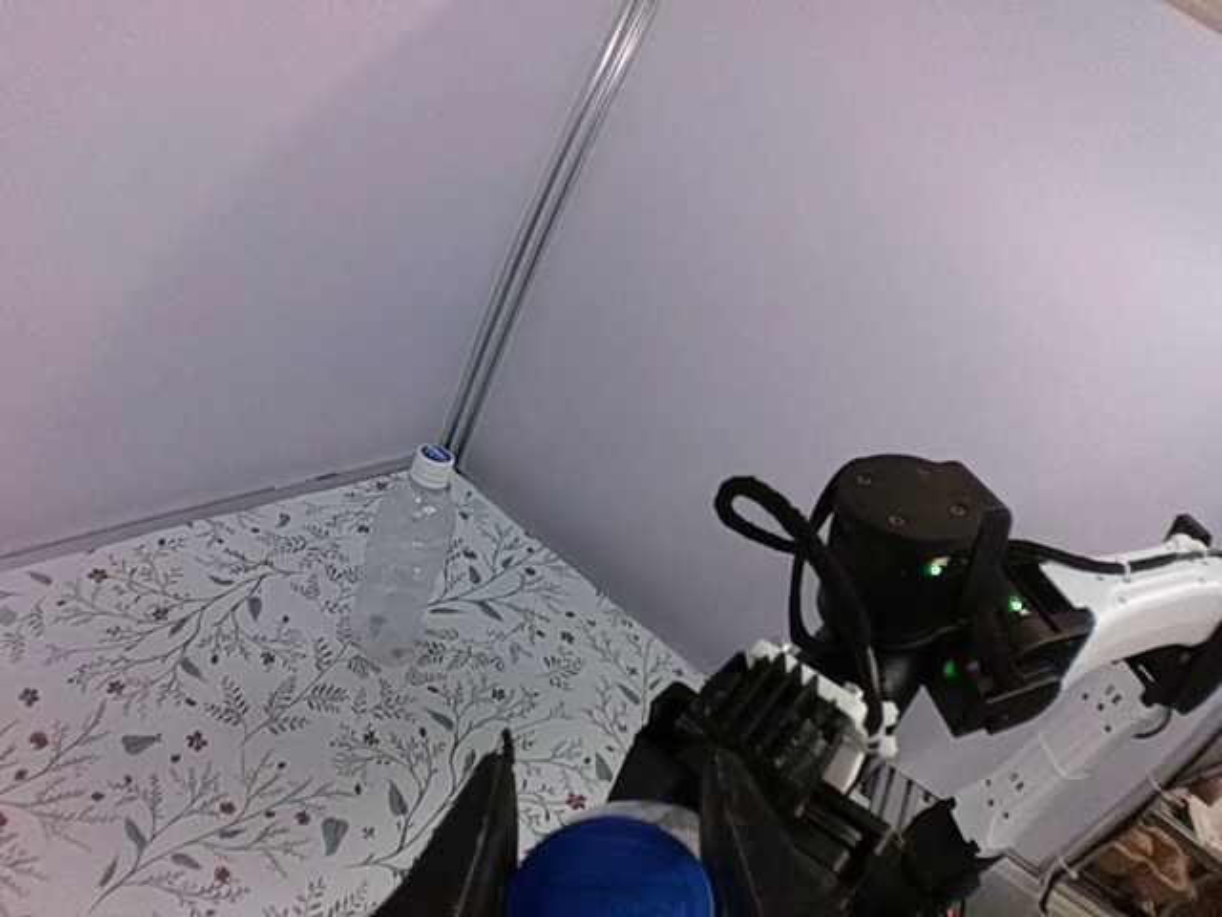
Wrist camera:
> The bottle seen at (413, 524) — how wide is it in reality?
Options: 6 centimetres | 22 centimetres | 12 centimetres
6 centimetres
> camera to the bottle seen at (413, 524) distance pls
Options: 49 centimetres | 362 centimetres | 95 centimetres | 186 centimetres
49 centimetres
